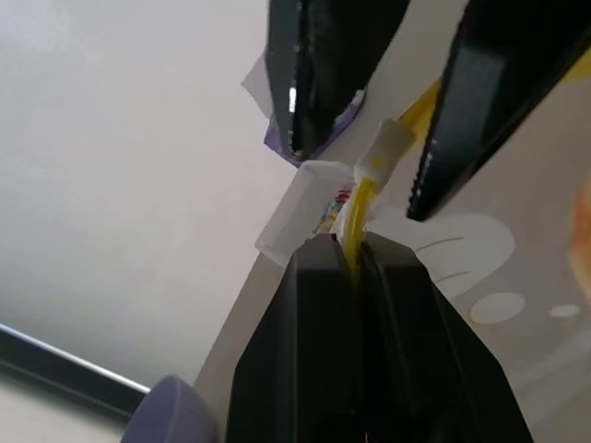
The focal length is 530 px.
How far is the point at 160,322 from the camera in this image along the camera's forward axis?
884 mm

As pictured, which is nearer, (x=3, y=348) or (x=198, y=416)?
(x=198, y=416)

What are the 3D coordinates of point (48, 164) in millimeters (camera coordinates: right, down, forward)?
(-360, -83, 778)

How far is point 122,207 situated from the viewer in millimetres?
823

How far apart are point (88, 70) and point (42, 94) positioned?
0.07m

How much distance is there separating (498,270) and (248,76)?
18.92 inches

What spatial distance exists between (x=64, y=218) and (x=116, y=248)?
0.295 ft

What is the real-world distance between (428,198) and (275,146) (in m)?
0.60

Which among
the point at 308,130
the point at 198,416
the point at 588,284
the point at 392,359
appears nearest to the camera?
the point at 392,359

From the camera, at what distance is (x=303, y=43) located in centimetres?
7.5

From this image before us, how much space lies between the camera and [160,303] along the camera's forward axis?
877mm

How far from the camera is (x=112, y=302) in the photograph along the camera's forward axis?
0.86 metres

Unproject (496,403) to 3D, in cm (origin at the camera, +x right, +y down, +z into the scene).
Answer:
(2.4, 2.1, 6.2)

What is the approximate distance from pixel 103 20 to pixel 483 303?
2.170ft

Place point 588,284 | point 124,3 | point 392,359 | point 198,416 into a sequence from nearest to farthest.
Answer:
point 392,359
point 588,284
point 198,416
point 124,3

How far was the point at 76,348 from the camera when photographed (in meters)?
0.86

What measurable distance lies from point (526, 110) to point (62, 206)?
2.700 ft

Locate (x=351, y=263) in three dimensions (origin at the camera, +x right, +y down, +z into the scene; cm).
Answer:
(0.9, 0.6, 8.2)

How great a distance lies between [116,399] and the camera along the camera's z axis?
2.627 feet

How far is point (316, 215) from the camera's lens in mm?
531

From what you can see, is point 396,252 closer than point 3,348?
Yes

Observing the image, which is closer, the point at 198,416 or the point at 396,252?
the point at 396,252

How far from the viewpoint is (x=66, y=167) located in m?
0.79
